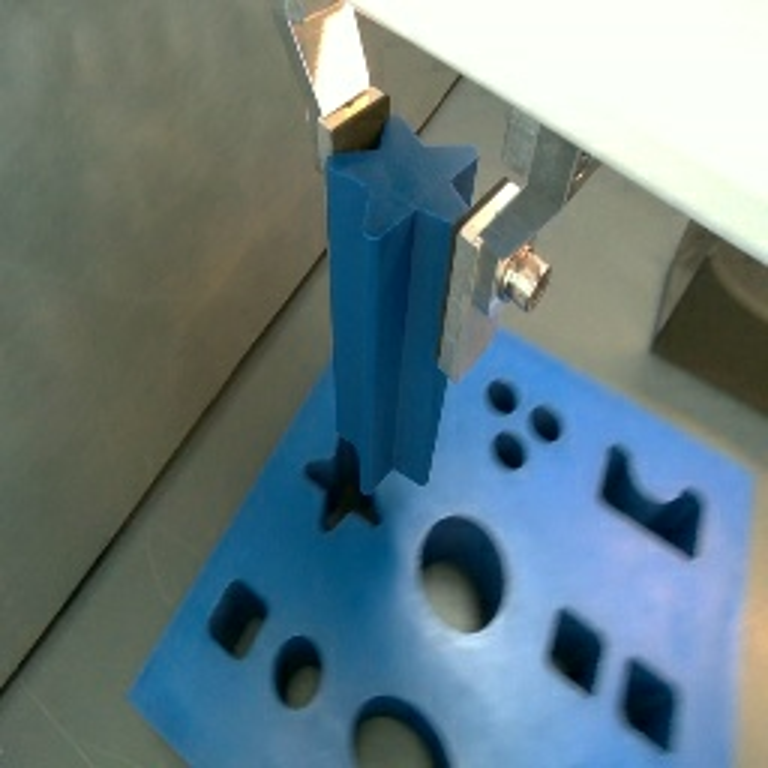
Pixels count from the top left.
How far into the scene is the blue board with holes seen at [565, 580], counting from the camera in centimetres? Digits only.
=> 22.0
